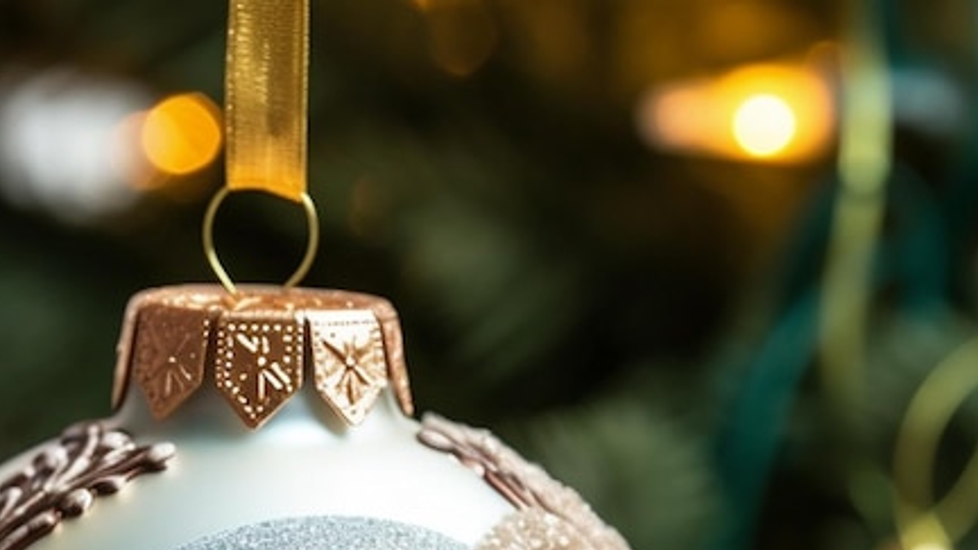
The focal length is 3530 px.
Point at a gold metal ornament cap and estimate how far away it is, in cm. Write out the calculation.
Position in the image: (261, 349)
Opposite edges: (118, 345), (404, 356)
Span in pixels = sqrt((404 - 118)^2 + (356 - 345)^2) = 286 px
Actual span: about 2.5 cm
Depth = focal length * actual span / span in pixels = 3530 * 2.5 / 286 = 30.9 cm
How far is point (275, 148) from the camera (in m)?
0.303
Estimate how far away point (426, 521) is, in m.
0.295
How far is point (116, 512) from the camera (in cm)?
29.6
